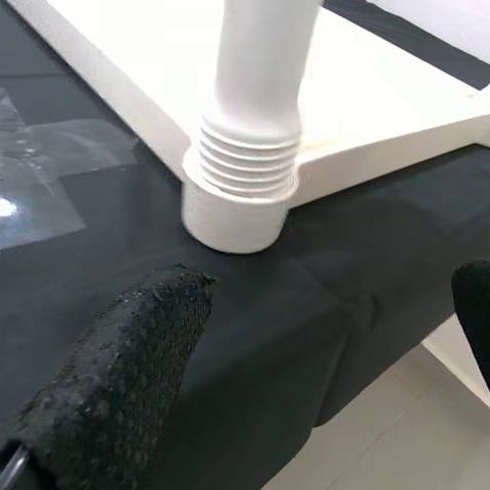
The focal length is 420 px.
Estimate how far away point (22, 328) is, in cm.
16.5
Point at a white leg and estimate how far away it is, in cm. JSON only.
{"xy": [241, 178], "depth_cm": 19.5}
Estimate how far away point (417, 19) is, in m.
0.85
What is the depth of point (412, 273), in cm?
26.8
